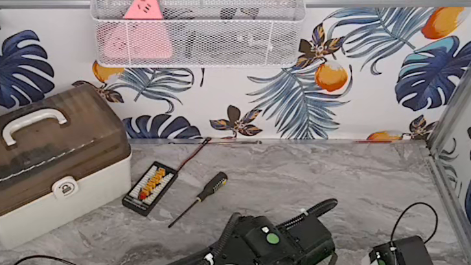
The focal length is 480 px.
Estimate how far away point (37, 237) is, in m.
1.03
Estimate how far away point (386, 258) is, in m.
0.66
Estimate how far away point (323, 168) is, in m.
1.19
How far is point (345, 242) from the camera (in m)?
1.05
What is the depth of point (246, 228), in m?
0.60
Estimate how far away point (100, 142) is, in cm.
98.0
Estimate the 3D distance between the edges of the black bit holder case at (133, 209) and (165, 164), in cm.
13.7
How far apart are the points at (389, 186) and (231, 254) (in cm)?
73.9
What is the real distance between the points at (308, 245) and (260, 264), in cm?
10.9
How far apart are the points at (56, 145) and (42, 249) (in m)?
0.23
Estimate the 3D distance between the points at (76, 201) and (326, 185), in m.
0.59
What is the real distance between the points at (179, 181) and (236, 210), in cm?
15.7
